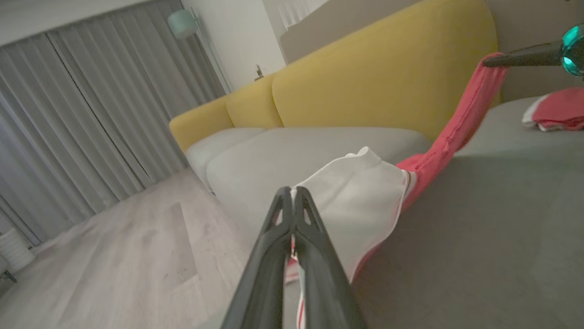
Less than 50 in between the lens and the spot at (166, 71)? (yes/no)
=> no
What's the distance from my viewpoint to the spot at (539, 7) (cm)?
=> Estimated at 63.2 cm.
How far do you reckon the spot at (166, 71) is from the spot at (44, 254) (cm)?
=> That's roughly 242.9 cm.
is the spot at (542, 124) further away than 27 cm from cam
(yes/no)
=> yes
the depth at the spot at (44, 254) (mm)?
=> The camera is 2161 mm from the spot at (44, 254).
